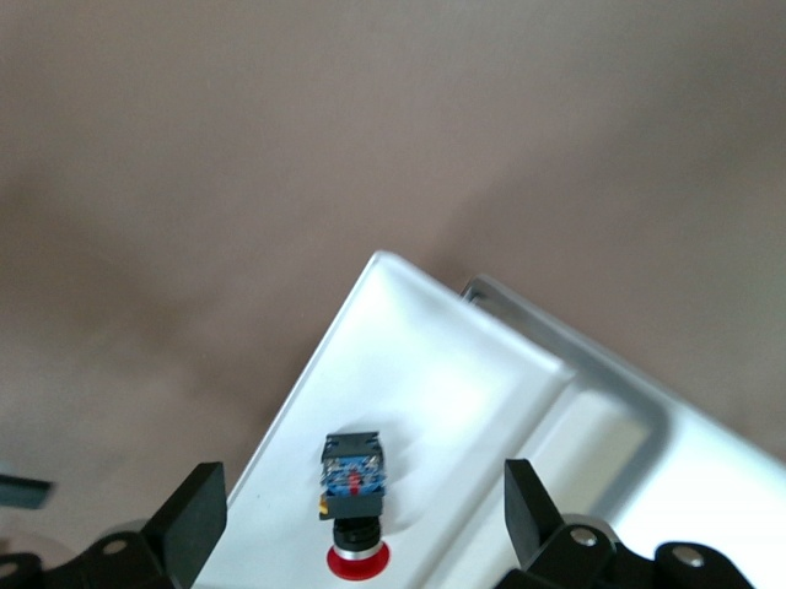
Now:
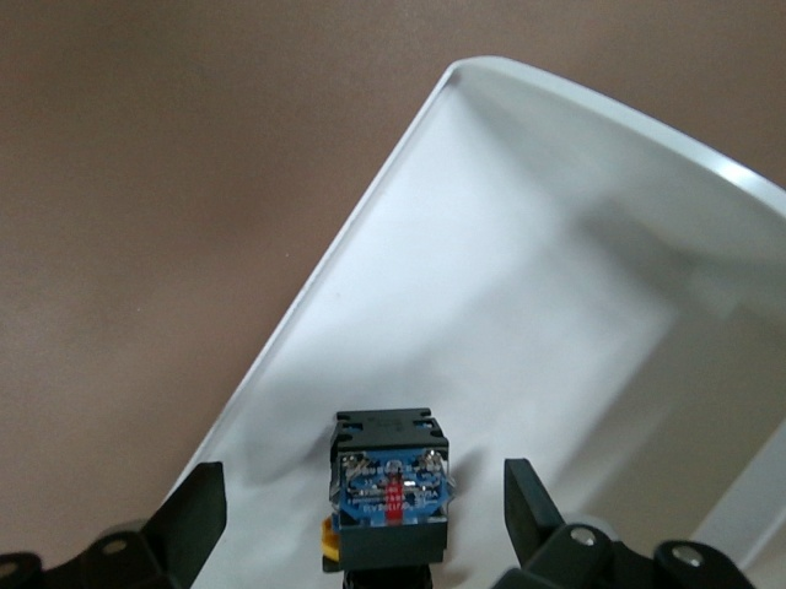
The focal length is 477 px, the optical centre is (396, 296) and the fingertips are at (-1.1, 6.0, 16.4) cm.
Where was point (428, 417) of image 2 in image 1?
[375, 438]
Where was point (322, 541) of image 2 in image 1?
[319, 505]
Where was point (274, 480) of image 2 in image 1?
[295, 472]
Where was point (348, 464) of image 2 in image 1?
[328, 465]
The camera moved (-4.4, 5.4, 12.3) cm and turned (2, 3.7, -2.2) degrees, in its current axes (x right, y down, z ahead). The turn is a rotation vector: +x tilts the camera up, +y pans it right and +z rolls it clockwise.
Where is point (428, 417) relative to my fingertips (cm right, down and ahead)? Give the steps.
In image 1: (375, 438)
Lens distortion: small
Corrected for the turn = (375, 438) rotated by (-2, -3.7, 2.2) degrees = (338, 456)
Disparity in x = 338 - 428 = -90 px
Pixels from centre = 338 - 396 = -58 px
Depth = (focal length * move right - pixels from centre * move ahead) / disparity = (477 * (-4.4) - (-58) * 12.3) / (-90) = (-2098.8 - (-713.4)) / (-90) = -1385.4 / (-90) = 15.4 cm
Right of the camera = (x - centre x) * depth / focal length = (428 - 396) * 15.4 / 477 = 1.0 cm
Down from the camera = (y - centre y) * depth / focal length = (417 - 296) * 15.4 / 477 = 3.9 cm
Offset = (right, down, depth) - fingertips = (1.0, 3.9, 15.4) - (-1.1, 6.0, 16.4) = (2.1, -2.1, -1.0) cm
Would closing now pinch that exact spot? no
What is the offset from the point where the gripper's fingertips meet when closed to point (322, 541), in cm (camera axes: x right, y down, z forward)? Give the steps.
In image 1: (319, 505)
Lens distortion: small
Corrected for the turn = (319, 505) rotated by (-2, -3.7, 2.2) degrees = (277, 524)
Disparity in x = 277 - 322 = -45 px
Pixels from centre = 277 - 396 = -119 px
Depth = (focal length * move right - pixels from centre * move ahead) / disparity = (477 * (-4.4) - (-119) * 12.3) / (-45) = (-2098.8 - (-1463.7)) / (-45) = -635.1 / (-45) = 14.1 cm
Right of the camera = (x - centre x) * depth / focal length = (322 - 396) * 14.1 / 477 = -2.2 cm
Down from the camera = (y - centre y) * depth / focal length = (541 - 296) * 14.1 / 477 = 7.2 cm
Offset = (right, down, depth) - fingertips = (-2.2, 7.2, 14.1) - (-1.1, 6.0, 16.4) = (-1.1, 1.2, -2.3) cm
Would closing now pinch that exact spot? maybe
